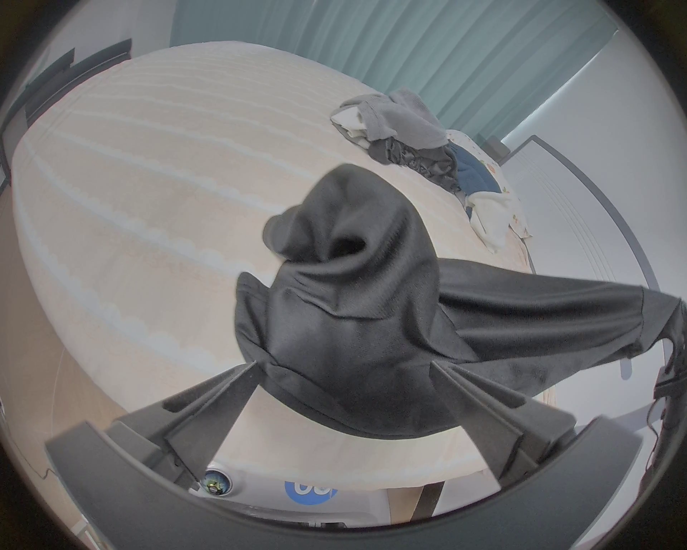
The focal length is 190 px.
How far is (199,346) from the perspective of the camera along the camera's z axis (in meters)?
0.11

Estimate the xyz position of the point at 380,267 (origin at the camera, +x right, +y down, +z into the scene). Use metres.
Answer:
(0.020, -0.004, 0.099)

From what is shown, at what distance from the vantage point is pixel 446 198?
1.287ft

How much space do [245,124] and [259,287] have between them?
0.26 meters

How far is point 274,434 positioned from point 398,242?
0.15 m

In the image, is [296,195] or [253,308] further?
[296,195]

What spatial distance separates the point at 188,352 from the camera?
0.10 metres

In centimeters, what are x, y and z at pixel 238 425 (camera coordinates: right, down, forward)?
(-7.3, 10.6, 9.6)

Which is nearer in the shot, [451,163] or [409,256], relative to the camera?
[409,256]

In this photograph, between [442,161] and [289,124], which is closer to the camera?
[289,124]

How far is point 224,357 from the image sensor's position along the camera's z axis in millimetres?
112

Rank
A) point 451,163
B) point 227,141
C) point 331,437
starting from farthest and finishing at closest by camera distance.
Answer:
point 451,163, point 227,141, point 331,437

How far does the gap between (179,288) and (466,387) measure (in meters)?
0.19

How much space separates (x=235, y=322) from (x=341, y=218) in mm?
106

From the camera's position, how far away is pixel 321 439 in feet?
0.37

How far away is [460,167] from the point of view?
0.37 metres

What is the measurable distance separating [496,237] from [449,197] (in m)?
0.15

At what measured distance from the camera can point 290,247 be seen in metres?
0.13

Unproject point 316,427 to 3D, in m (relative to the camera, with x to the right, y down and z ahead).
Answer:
(-0.021, 0.116, 0.116)

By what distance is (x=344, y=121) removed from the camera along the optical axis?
0.941 feet

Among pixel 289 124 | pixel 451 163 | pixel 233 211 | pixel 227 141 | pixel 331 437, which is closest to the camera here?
pixel 331 437

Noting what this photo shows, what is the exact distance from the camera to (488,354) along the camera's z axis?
141 mm

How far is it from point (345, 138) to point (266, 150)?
172mm
